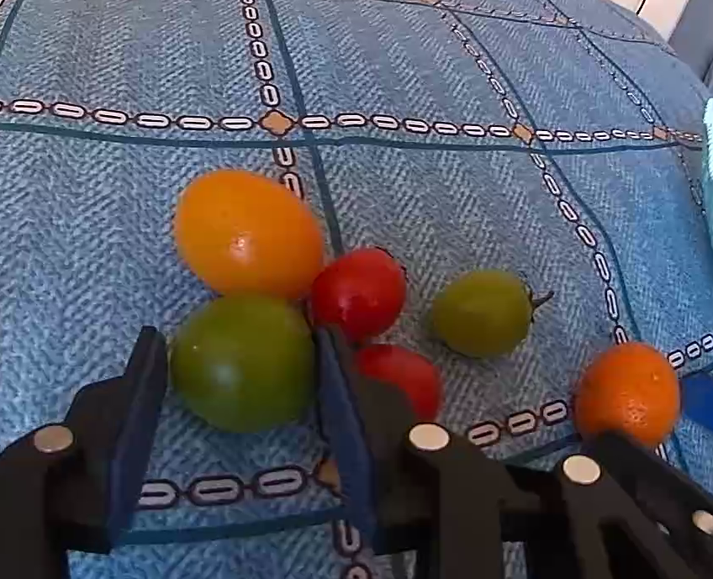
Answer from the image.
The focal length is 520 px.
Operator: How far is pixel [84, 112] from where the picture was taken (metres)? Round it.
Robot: 0.16 metres
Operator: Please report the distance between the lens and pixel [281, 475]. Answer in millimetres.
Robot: 125 millimetres
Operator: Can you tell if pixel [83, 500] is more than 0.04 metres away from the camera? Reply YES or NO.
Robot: YES
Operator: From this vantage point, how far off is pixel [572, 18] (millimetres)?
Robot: 360 millimetres
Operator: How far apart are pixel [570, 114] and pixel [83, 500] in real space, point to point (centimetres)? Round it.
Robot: 29 centimetres
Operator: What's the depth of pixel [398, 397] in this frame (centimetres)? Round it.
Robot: 10 centimetres
